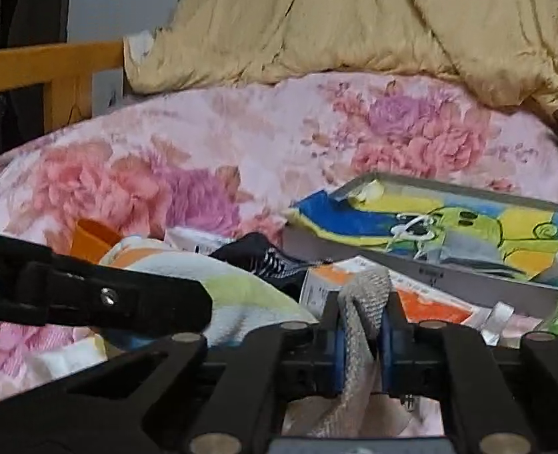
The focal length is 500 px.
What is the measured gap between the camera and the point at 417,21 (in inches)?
39.76

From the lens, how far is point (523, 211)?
61.6 cm

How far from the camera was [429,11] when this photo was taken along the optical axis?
997 millimetres

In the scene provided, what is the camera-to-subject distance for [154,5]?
4.898ft

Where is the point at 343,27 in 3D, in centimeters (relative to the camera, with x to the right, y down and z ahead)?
(13.3, -43.5, 101.4)

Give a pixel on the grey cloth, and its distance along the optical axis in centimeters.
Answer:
[359, 321], 12.1 centimeters

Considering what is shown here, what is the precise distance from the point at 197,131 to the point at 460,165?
1.443 feet

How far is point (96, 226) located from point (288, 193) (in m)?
0.305

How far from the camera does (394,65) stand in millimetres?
957

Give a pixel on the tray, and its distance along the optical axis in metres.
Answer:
[455,268], 0.434 metres

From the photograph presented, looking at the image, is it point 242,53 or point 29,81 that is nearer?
point 29,81

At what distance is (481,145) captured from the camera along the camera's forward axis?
82.6 centimetres

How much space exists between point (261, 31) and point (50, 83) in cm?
54.9

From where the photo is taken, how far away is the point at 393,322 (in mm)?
112

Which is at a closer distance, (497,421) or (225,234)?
(497,421)

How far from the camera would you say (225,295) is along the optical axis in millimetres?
179

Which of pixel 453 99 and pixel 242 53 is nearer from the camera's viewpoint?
pixel 453 99

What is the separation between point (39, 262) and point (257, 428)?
2.99 inches

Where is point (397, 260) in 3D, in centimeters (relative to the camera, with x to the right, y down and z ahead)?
(10.9, 3.2, 45.1)
